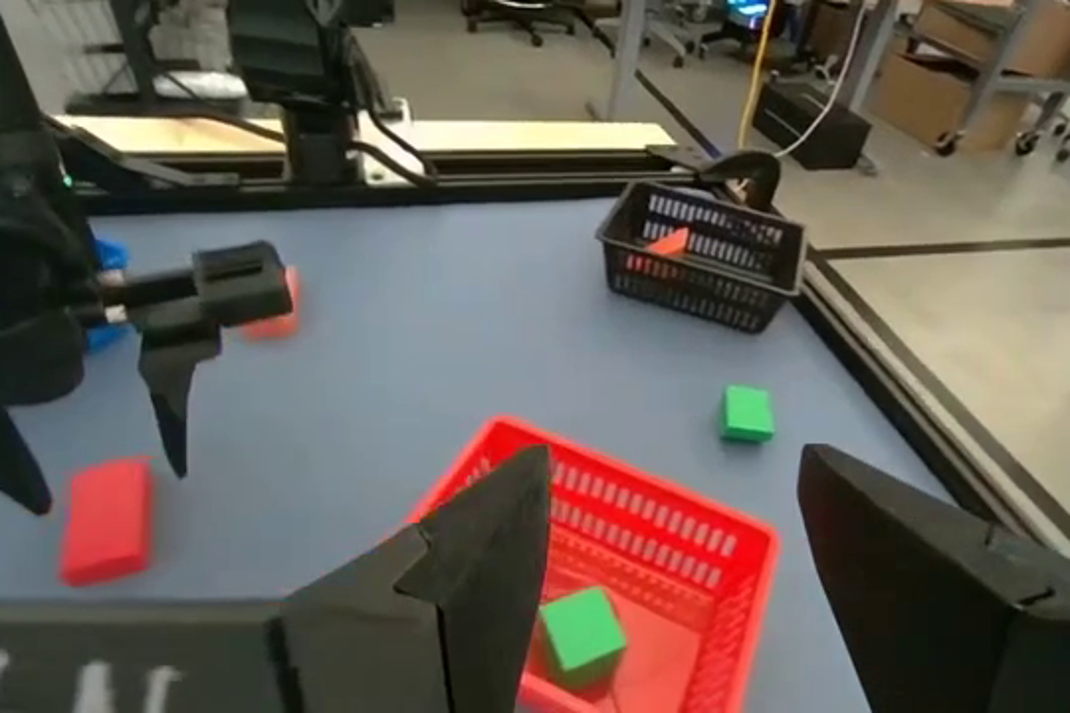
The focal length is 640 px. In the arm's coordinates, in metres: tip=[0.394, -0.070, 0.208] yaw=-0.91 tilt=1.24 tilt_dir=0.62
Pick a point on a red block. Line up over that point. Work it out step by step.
Red block: at (109, 492)
Going straight down, the gripper lands: below the image
Gap right in the image: about -0.230 m
Gap up in the image: about 0.121 m
Image right, in the arm's axes = (cos(yaw), sin(yaw)) = (cos(-0.91), sin(-0.91)) = (0.614, -0.790)
Image up, in the arm's axes = (-sin(yaw), cos(yaw)) = (0.790, 0.614)
Move = gap right * image right + gap up * image up = -0.230 * (0.614, -0.790) + 0.121 * (0.790, 0.614) = (-0.046, 0.256) m
New position = tip + move = (0.394, -0.070) + (-0.046, 0.256) = (0.348, 0.186) m
Distance to move = sqrt((-0.046)^2 + 0.256^2) = 0.260 m
Lined up before moving (within 0.02 m)? 0.260 >= 0.02, so no
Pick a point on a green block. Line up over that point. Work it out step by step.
Green block: at (585, 640)
Going straight down, the gripper lands: below the image
Gap right in the image: about 0.000 m
Gap up in the image: about 0.059 m
Image right, in the arm's axes = (cos(yaw), sin(yaw)) = (cos(-0.91), sin(-0.91)) = (0.614, -0.790)
Image up, in the arm's axes = (-sin(yaw), cos(yaw)) = (0.790, 0.614)
Move = gap right * image right + gap up * image up = 0.000 * (0.614, -0.790) + 0.059 * (0.790, 0.614) = (0.047, 0.036) m
New position = tip + move = (0.394, -0.070) + (0.047, 0.036) = (0.441, -0.034) m
Distance to move = sqrt(0.047^2 + 0.036^2) = 0.059 m
Lined up before moving (within 0.02 m)? 0.059 >= 0.02, so no
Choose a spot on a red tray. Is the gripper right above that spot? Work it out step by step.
Red tray: at (646, 541)
Going straight down, the gripper lands: below the image
Gap right in the image: about 0.031 m
Gap up in the image: about 0.119 m
Image right, in the arm's axes = (cos(yaw), sin(yaw)) = (cos(-0.91), sin(-0.91)) = (0.614, -0.790)
Image up, in the arm's axes = (-sin(yaw), cos(yaw)) = (0.790, 0.614)
Move = gap right * image right + gap up * image up = 0.031 * (0.614, -0.790) + 0.119 * (0.790, 0.614) = (0.113, 0.049) m
New position = tip + move = (0.394, -0.070) + (0.113, 0.049) = (0.507, -0.021) m
Distance to move = sqrt(0.113^2 + 0.049^2) = 0.123 m
Lined up (within 0.02 m)? 0.123 >= 0.02, so no
